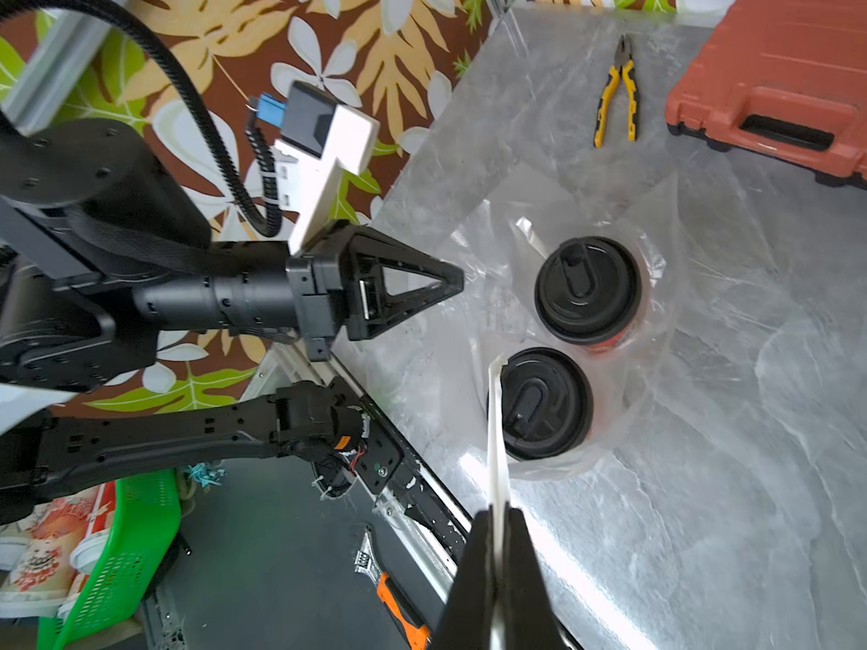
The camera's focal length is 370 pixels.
> In the real world, how wide is the black domed lid near (589, 283), in metres? No need to be exact.
Roughly 0.09m.
> Find the distance between the black domed lid near (589, 283) and the camera. (Unit: metres) No need to be exact.
0.30m or so.
